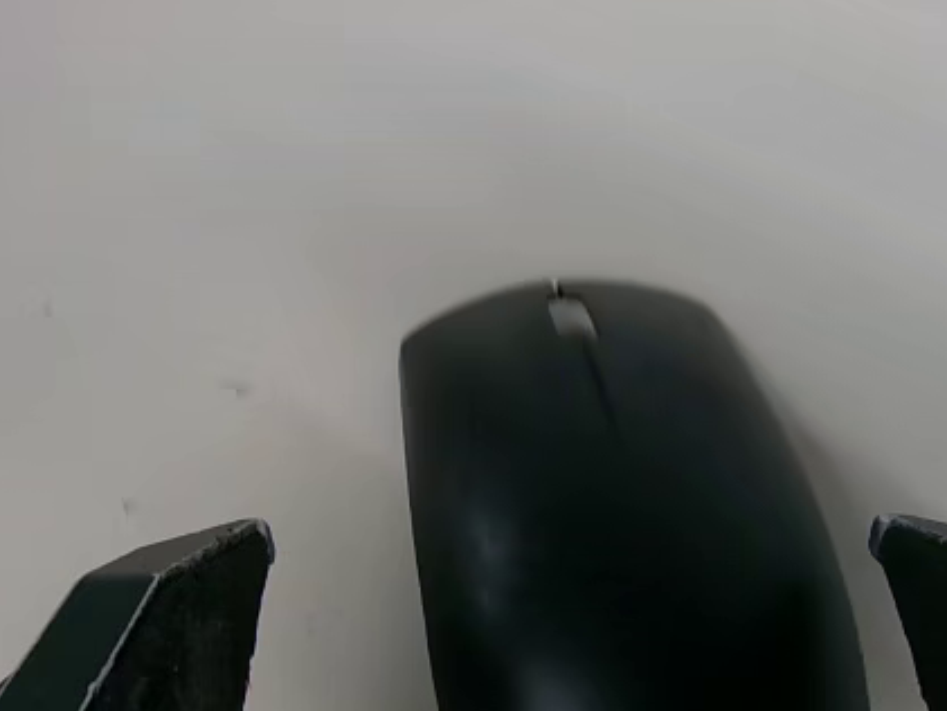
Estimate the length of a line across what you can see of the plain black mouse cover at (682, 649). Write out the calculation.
Real span ≈ 5.2 cm
Endpoints: (438, 689), (851, 623)
Span in the image = √((851 - 438)² + (689 - 623)²) = 418 px
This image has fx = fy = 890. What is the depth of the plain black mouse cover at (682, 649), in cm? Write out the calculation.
Distance from the camera = focal length × real span / span in the image = 890 × 5.2 / 418 = 11.1 cm
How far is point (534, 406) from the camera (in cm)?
12.7
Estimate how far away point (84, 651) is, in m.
0.063
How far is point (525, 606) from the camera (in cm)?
10.9
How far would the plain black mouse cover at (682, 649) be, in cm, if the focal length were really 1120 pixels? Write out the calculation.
Distance from the camera = focal length × real span / span in the image = 1120 × 5.2 / 418 = 13.9 cm
